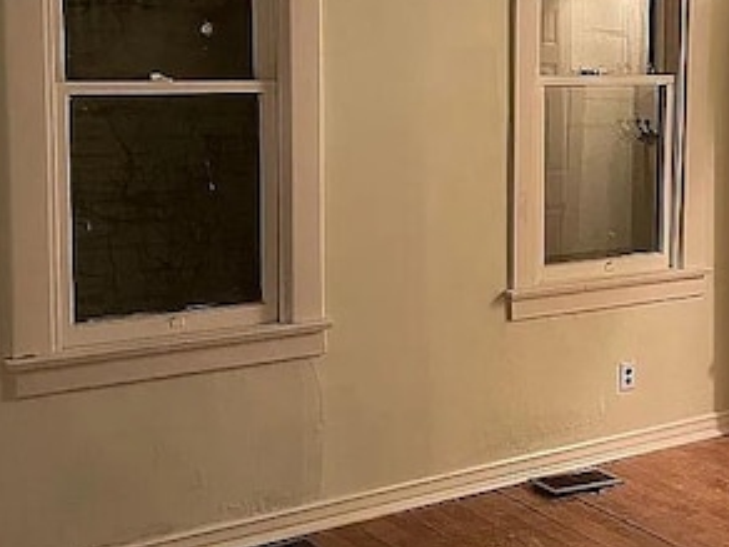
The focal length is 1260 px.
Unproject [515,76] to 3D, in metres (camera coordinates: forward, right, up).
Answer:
(4.43, 0.53, 0.70)

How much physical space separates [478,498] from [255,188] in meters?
1.37

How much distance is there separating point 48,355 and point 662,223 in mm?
2427

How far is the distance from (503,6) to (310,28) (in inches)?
30.4

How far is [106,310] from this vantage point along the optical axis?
13.1ft

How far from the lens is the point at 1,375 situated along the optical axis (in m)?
3.77

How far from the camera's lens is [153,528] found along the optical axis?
4059 millimetres

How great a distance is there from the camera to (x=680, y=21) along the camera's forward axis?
4804mm

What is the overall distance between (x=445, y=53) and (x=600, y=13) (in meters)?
0.80

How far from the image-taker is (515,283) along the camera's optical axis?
4.56 metres

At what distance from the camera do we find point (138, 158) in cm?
398

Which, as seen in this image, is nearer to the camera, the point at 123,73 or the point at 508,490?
the point at 123,73

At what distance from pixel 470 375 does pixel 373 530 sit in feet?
2.11

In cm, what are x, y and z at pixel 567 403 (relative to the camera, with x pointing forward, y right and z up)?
(478, 77, -49)

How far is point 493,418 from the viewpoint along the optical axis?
4.61 meters

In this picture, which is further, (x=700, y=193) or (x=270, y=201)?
(x=700, y=193)

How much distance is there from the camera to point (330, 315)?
167 inches

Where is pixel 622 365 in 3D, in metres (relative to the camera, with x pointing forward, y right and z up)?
(4.89, 1.01, -0.36)

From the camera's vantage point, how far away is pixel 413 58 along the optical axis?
4235mm

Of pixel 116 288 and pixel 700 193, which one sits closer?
pixel 116 288

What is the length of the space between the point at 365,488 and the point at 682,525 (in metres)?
1.08
